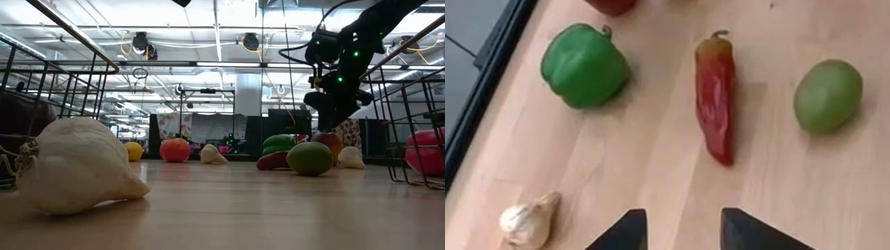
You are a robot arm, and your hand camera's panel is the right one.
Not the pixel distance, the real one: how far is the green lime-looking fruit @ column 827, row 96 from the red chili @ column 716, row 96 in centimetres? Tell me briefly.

About 9.3cm.

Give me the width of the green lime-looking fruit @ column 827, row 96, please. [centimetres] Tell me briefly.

My estimate is 6.1cm.

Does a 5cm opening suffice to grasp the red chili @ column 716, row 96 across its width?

yes

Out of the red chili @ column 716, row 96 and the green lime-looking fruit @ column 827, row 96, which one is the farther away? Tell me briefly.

I think the red chili.

